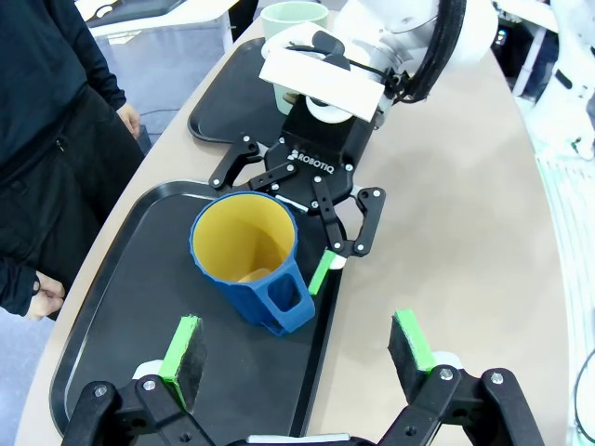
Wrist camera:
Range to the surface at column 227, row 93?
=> 54 cm
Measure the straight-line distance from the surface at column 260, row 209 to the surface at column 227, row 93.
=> 35 cm
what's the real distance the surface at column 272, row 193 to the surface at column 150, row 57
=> 298 cm
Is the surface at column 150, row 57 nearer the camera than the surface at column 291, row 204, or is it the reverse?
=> The surface at column 291, row 204
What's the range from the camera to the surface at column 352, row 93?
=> 19 cm
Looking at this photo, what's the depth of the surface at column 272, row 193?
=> 30 cm
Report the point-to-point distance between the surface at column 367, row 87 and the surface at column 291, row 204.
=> 13 cm
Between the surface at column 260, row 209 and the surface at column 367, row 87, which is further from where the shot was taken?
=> The surface at column 260, row 209
